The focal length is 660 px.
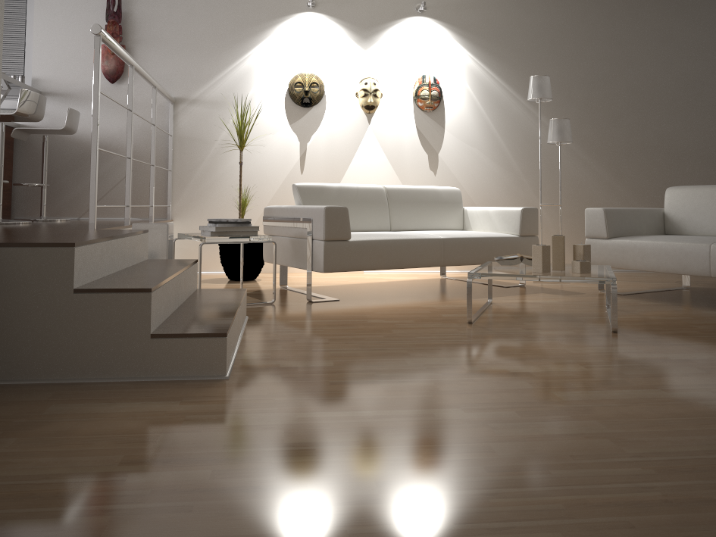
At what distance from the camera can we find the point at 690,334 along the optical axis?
10.3ft

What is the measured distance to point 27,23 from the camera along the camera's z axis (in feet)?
18.0

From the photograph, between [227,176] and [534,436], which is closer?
[534,436]

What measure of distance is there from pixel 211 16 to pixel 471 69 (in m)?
2.35

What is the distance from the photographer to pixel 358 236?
4124 mm

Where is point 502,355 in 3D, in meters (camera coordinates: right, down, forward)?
(0.57, 0.33, 2.67)

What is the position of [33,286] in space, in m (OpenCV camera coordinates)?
(-1.06, 0.06, 2.20)

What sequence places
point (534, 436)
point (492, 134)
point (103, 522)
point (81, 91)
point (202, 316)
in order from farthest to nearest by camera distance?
point (492, 134), point (81, 91), point (202, 316), point (534, 436), point (103, 522)

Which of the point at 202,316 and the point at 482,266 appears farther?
the point at 482,266

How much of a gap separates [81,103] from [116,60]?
1.53 ft

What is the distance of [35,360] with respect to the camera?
2.23m

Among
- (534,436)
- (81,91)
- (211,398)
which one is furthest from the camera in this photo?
(81,91)

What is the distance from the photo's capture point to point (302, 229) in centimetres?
412

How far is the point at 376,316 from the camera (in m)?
3.55

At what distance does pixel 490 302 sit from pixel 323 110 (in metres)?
2.53

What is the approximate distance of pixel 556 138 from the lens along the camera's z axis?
5275 millimetres

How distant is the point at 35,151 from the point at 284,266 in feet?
8.10

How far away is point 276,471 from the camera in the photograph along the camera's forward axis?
1532mm

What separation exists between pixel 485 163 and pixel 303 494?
15.9 ft

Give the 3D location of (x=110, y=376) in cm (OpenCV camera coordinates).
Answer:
(-81, 35, 226)

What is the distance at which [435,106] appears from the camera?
5.76 metres

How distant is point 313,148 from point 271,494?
14.9 feet
